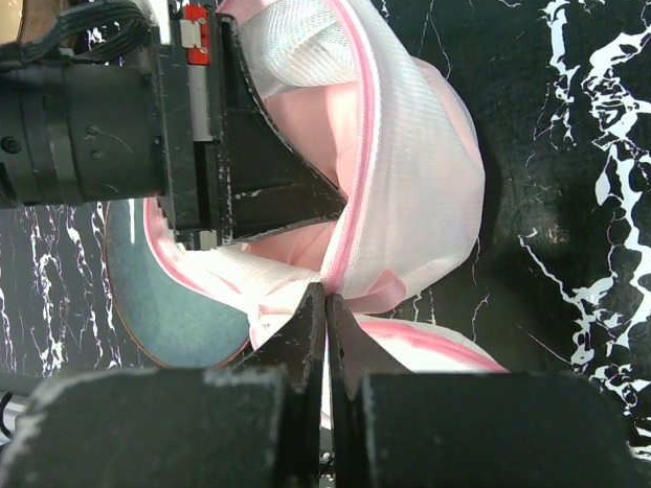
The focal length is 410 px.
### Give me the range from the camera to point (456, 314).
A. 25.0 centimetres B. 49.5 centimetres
A

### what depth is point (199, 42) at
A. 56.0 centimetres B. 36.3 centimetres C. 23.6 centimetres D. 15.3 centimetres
D

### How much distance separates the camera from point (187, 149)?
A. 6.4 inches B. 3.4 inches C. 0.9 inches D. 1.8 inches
A

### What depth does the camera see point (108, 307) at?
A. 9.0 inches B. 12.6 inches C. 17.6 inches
C

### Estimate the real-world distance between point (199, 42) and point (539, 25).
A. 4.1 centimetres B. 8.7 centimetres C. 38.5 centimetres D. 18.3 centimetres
D

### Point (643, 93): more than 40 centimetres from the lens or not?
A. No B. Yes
A

